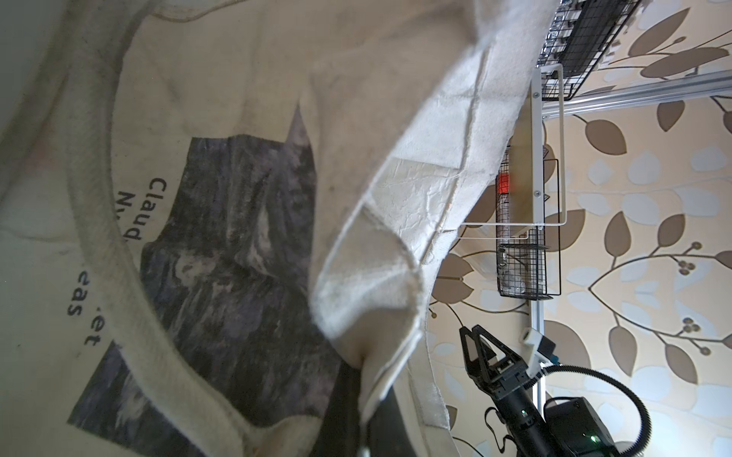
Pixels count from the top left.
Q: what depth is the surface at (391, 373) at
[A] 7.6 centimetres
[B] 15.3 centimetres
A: A
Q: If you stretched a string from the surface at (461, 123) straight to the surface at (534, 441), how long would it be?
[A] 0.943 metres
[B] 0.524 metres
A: B
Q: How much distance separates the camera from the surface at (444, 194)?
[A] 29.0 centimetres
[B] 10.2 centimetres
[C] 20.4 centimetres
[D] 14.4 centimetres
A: D
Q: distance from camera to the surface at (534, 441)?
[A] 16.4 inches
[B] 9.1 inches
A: A
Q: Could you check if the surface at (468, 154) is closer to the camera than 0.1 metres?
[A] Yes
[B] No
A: B
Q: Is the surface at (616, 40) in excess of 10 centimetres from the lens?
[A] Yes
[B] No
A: A
